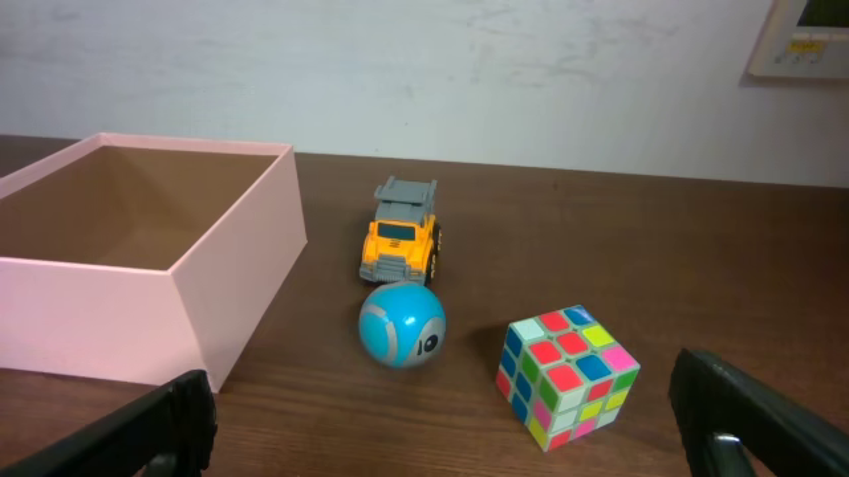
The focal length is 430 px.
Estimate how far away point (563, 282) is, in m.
0.396
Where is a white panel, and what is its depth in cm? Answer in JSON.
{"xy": [812, 39], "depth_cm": 48.9}
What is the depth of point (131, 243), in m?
0.423
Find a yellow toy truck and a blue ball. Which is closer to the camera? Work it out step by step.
Yellow toy truck: pixel (401, 241), depth ≈ 36.2 cm
Blue ball: pixel (401, 325), depth ≈ 27.4 cm
Compare the depths: 27.4 < 36.2
Closer: blue ball
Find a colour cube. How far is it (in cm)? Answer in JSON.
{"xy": [569, 375], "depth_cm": 23.6}
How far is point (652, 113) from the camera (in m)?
0.556
